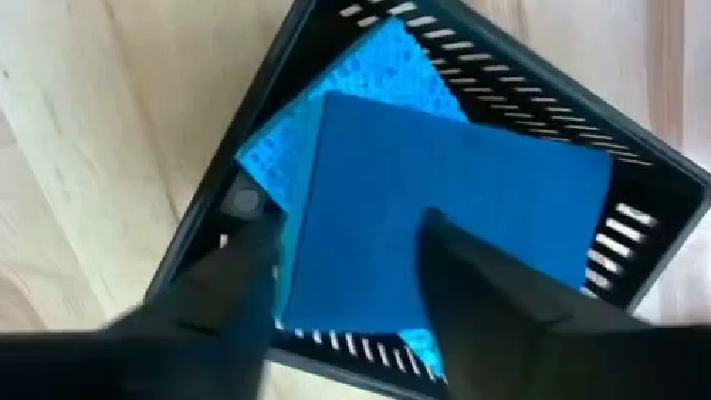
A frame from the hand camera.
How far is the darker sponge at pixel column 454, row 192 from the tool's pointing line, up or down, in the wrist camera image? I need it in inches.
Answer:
Up: 0.1 inches.
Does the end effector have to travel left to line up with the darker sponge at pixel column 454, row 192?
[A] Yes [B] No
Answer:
[B] No
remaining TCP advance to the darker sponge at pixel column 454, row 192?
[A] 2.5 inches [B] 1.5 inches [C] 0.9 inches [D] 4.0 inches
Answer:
[C] 0.9 inches
